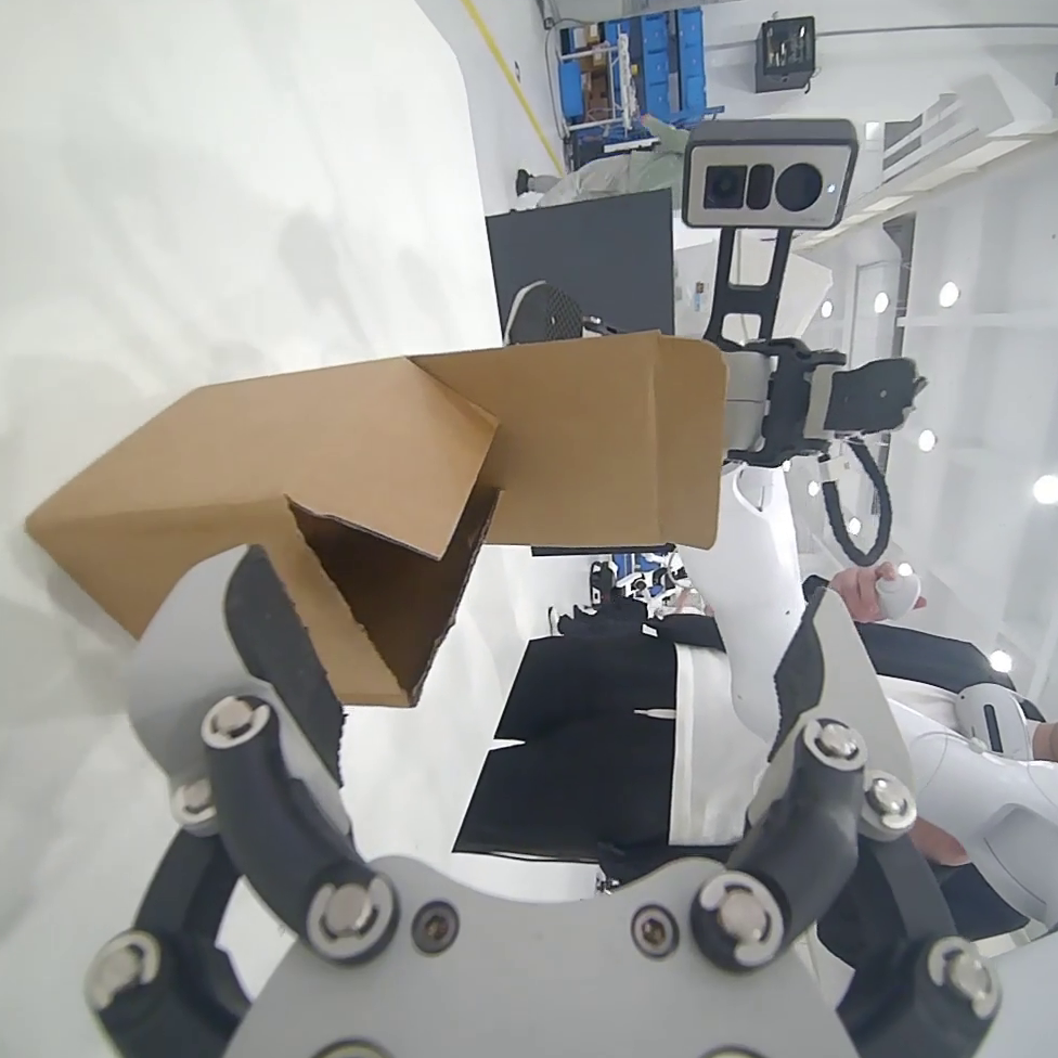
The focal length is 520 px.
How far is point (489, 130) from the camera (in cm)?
286.8
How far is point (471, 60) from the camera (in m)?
2.527
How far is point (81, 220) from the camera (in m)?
0.139
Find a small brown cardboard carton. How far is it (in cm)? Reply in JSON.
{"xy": [372, 478], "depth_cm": 12.3}
